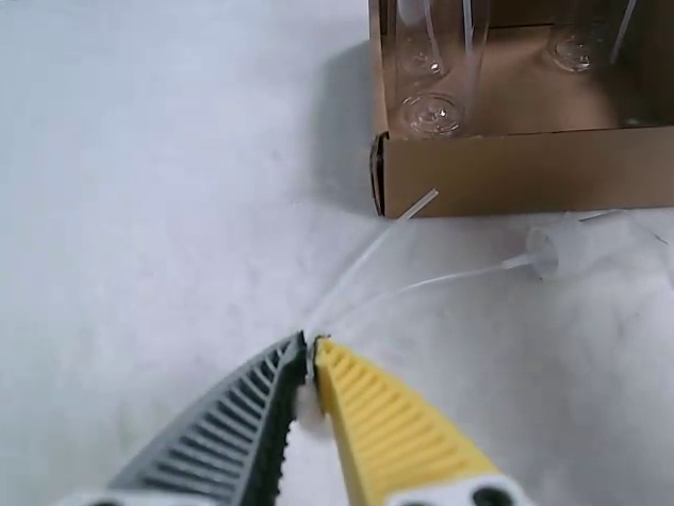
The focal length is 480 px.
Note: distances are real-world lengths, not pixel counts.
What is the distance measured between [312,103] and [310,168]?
2.03 inches

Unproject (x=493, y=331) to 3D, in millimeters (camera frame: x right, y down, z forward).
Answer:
(66, 33, 207)

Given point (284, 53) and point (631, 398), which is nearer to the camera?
point (631, 398)

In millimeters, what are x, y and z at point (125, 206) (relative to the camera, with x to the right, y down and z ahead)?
(-115, -25, 261)

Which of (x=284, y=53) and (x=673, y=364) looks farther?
(x=284, y=53)

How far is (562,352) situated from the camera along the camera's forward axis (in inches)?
7.95

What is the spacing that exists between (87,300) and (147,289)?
0.03 metres

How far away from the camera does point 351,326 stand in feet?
0.69

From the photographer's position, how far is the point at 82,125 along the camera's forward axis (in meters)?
0.29

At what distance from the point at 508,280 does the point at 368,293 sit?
2.46 inches

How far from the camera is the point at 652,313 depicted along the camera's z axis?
8.23 inches

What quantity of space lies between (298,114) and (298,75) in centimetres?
3.5

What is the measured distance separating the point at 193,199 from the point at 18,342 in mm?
106

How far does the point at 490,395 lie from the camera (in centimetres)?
19.5

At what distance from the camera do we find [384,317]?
0.21m

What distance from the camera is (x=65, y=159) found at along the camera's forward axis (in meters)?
0.28

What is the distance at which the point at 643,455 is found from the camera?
18.3 centimetres

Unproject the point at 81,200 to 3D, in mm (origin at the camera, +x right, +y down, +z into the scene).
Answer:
(-141, -29, 264)

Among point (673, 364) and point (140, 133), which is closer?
point (673, 364)

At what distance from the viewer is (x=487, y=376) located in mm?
198

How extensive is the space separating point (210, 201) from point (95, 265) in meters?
0.07
